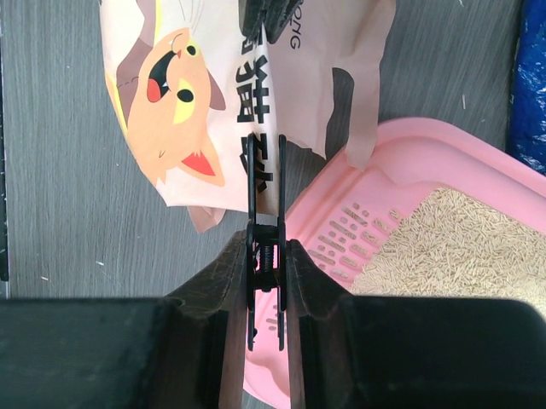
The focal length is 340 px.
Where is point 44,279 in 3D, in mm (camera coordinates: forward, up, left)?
(358, -82, 249)

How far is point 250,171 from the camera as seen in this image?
0.142 meters

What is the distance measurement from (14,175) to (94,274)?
0.125m

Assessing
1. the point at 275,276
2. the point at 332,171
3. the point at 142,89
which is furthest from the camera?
the point at 332,171

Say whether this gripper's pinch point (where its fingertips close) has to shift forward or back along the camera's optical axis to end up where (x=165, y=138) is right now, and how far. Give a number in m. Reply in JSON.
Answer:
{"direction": "forward", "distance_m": 0.048}

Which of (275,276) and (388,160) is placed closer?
(275,276)

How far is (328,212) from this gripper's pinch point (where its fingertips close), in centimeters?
9.5

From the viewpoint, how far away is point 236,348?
7.8cm

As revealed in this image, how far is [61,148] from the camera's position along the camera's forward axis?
0.315 metres

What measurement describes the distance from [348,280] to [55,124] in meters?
0.298

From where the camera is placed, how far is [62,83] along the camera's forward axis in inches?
11.70

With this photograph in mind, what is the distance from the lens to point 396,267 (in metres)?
0.349

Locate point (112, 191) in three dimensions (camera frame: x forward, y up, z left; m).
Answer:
(0.328, 0.013, 0.160)

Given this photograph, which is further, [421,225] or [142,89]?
[421,225]

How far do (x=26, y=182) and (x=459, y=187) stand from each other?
381 millimetres

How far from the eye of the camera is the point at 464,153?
222mm

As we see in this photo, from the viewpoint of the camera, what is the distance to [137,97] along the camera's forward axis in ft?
0.686

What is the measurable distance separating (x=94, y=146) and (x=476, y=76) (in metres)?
0.358

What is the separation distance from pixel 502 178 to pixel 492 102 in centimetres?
12.4

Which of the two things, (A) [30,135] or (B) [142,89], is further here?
(A) [30,135]

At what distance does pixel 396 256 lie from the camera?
1.132 feet

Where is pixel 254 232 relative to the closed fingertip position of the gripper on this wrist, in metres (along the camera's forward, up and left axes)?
(-0.013, 0.007, 0.005)

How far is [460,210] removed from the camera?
327 mm

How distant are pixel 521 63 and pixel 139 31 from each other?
29.6 centimetres

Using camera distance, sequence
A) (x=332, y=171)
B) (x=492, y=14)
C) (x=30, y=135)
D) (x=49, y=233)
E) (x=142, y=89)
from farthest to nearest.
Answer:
(x=49, y=233)
(x=30, y=135)
(x=492, y=14)
(x=332, y=171)
(x=142, y=89)

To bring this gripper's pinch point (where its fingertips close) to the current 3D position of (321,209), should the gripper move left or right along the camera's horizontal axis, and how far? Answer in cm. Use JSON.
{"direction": "right", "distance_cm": 3.6}

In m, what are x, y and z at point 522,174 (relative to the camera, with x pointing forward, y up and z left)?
(0.227, 0.021, -0.170)
